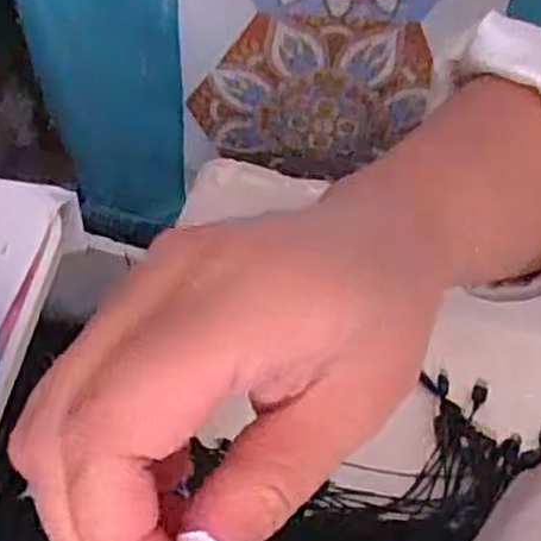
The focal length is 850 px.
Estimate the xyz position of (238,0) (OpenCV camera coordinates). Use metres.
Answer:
(-0.032, -0.264, 0.827)

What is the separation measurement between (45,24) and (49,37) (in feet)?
0.053

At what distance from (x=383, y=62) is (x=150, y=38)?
24.2 centimetres

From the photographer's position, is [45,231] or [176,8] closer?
[45,231]

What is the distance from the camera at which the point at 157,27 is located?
0.866 meters

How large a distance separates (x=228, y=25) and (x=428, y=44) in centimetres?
20.2

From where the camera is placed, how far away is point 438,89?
0.374 meters

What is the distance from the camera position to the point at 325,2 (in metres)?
0.829

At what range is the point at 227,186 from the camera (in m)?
0.878

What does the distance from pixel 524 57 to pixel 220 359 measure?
20.7cm

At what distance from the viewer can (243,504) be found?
0.590 feet

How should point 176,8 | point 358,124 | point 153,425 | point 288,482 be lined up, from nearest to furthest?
point 153,425, point 288,482, point 176,8, point 358,124

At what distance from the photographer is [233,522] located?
17.8 centimetres

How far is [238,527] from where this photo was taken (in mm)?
177

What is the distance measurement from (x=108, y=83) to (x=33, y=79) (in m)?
0.082

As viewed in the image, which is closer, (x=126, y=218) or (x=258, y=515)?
(x=258, y=515)

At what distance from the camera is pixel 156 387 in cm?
16.7

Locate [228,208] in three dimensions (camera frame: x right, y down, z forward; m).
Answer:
(-0.043, -0.064, 0.877)

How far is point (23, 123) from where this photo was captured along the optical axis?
37.48 inches

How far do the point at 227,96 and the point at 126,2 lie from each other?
14.9 centimetres

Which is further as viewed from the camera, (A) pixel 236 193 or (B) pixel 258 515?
(A) pixel 236 193

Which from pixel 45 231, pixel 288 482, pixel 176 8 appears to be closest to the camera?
pixel 288 482

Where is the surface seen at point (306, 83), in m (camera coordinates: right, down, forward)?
(0.038, -0.199, 0.905)
